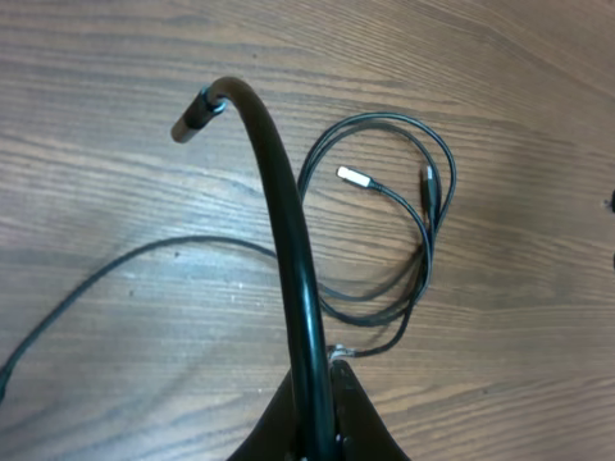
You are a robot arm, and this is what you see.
Q: At what distance from the camera does the surface at (363, 133) appear, in cm? A rough figure will do. Write numbers in words.
A: thirty-seven centimetres
Q: What is the depth value of the surface at (115, 400), in cm? A rough figure will do. Write numbers in words.
A: twenty-eight centimetres
Q: Of the two, the surface at (231, 181) and the surface at (24, 146), which one is farther back?
A: the surface at (231, 181)
Q: Which is nearer to the camera, would you say: the surface at (281, 428) or the surface at (196, 240)?
A: the surface at (281, 428)
